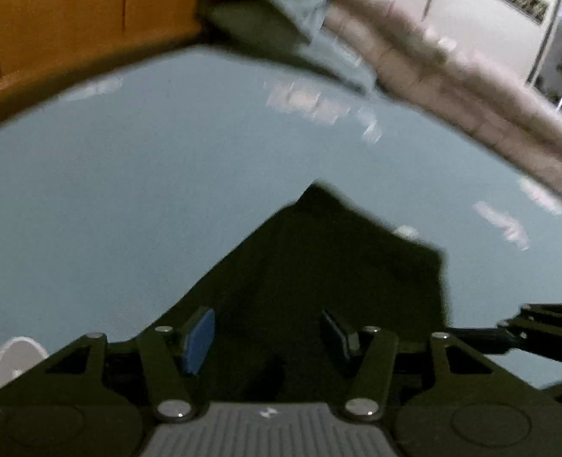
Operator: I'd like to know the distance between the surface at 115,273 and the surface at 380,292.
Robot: 9.0 inches.
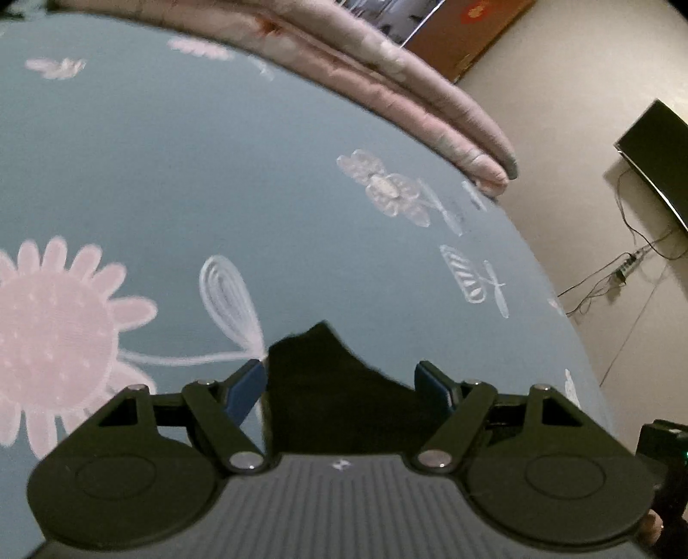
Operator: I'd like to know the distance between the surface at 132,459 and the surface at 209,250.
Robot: 7.7 inches.
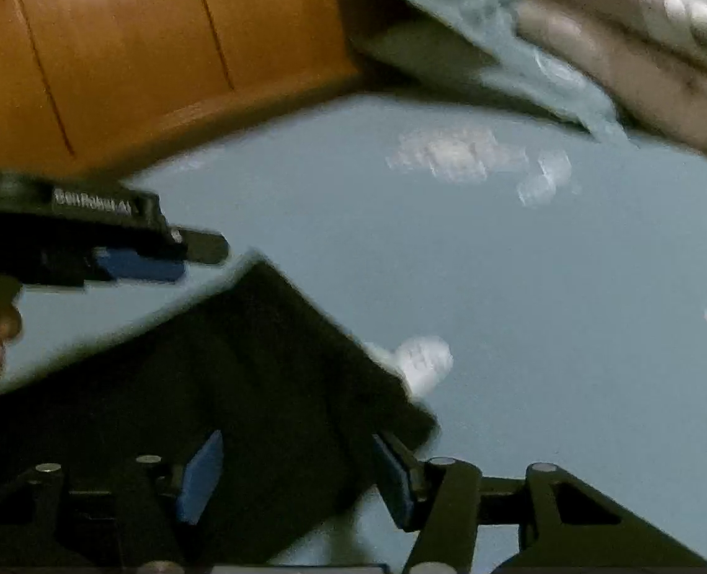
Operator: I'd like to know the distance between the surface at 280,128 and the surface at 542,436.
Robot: 23.6 inches.
